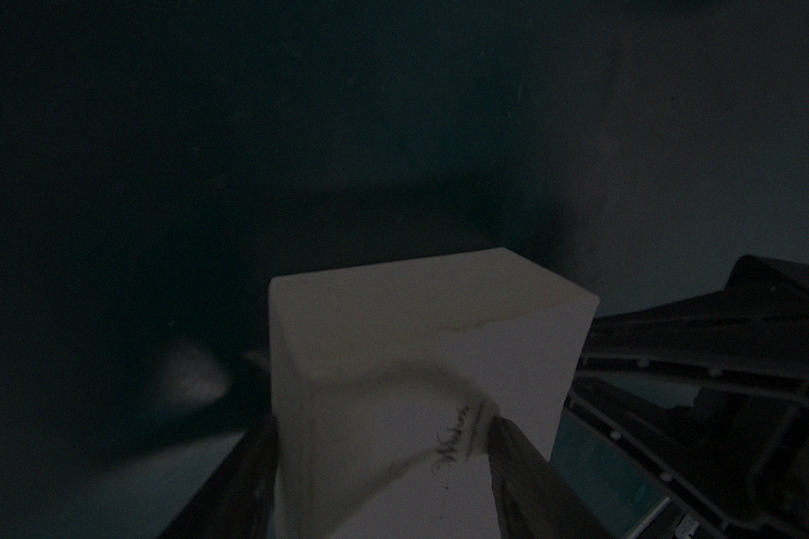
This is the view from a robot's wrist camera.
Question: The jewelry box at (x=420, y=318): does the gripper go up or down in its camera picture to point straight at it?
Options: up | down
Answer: up

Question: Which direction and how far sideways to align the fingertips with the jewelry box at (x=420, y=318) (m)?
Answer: right 0.008 m

